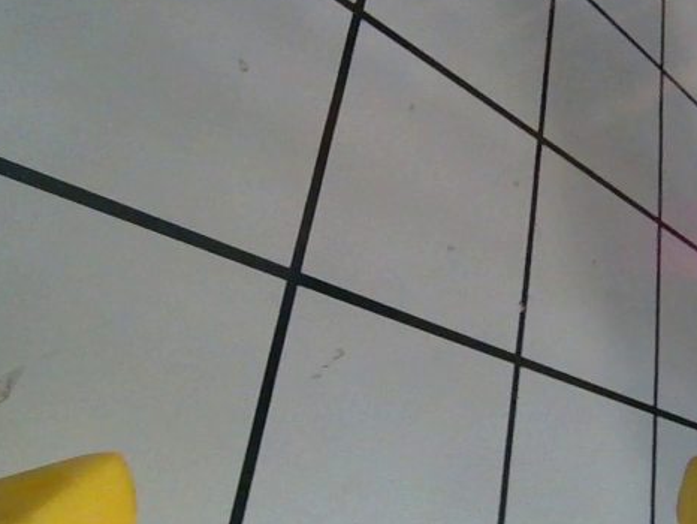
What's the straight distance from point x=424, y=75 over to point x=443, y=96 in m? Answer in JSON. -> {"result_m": 0.011}
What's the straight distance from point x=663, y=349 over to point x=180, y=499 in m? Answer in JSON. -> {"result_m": 0.241}
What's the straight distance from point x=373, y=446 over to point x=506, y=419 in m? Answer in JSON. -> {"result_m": 0.061}
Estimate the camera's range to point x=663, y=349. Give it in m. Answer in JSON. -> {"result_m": 0.284}
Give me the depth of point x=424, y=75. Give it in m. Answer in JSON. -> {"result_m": 0.222}
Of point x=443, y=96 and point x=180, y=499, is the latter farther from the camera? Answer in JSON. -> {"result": false}
